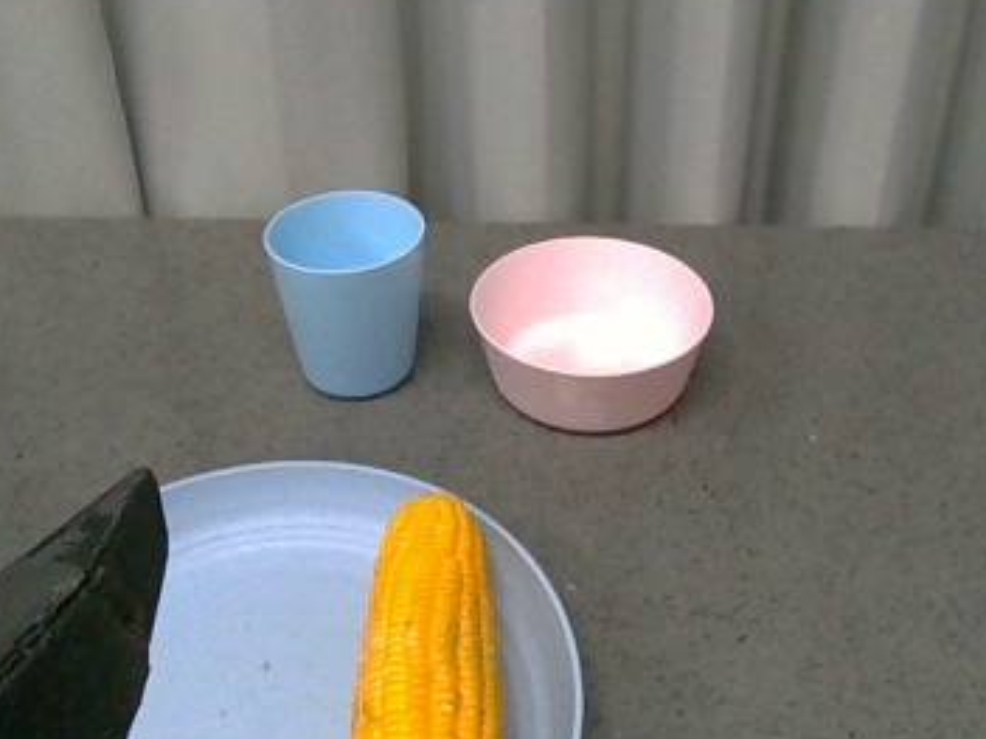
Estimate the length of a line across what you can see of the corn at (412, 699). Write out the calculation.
Real span ≈ 4.6 cm
Edge pixels: (355, 699), (501, 699)
Span in the image = 501 − 355 = 146 px
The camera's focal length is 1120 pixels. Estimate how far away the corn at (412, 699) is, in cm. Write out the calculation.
Depth = focal length × real span / span in the image = 1120 × 4.6 / 146 = 35.3 cm
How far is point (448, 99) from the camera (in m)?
0.694
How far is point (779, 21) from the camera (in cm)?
67.2
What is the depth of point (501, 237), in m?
0.695
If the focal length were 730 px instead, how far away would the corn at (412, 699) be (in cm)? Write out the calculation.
Depth = focal length × real span / span in the image = 730 × 4.6 / 146 = 23.0 cm
